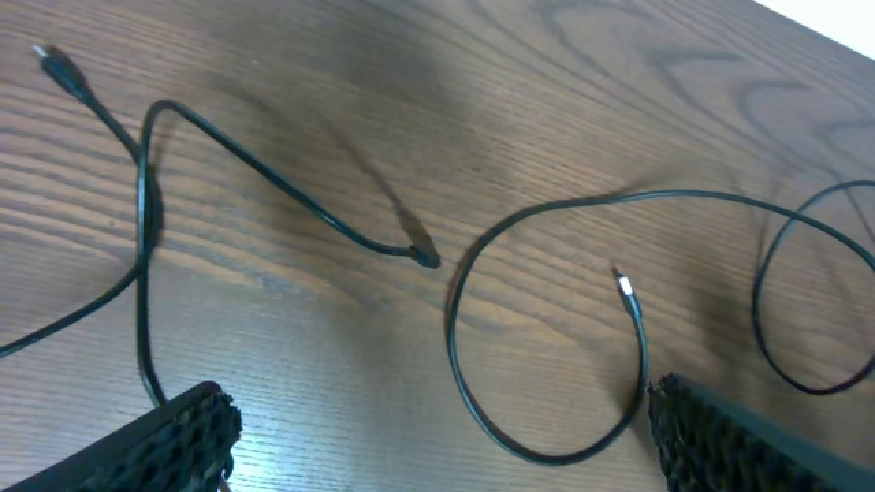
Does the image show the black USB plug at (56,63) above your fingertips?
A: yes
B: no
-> A
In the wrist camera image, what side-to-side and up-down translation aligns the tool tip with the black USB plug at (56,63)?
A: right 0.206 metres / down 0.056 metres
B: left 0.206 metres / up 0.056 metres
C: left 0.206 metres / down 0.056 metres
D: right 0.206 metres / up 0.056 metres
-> B
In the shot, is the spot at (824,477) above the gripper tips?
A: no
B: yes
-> A
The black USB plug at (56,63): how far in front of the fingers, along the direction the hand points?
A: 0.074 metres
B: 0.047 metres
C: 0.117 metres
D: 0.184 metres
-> D
